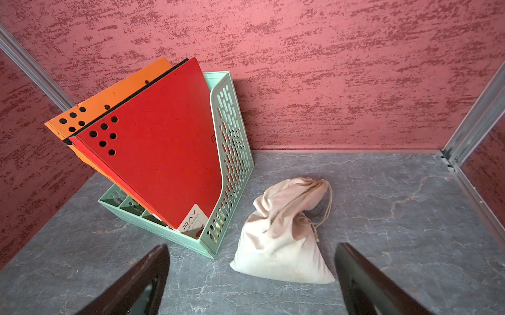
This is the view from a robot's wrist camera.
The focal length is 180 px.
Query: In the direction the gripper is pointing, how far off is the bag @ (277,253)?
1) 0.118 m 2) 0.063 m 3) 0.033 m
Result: 1) 0.118 m
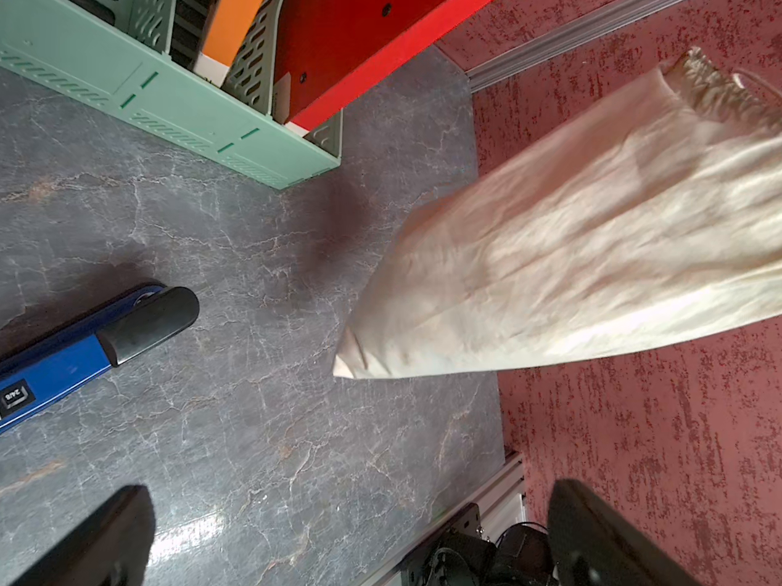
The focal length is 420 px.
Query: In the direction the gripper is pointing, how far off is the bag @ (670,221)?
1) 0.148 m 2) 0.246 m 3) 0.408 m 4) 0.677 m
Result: 1) 0.148 m
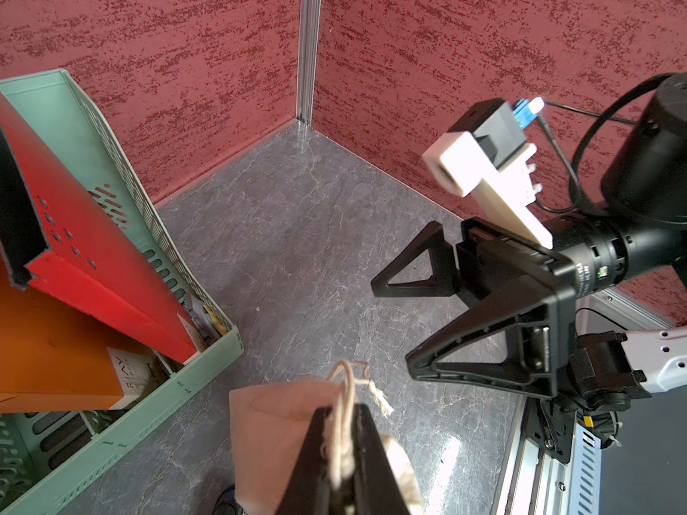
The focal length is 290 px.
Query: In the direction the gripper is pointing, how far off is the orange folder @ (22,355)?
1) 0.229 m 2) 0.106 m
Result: 2) 0.106 m
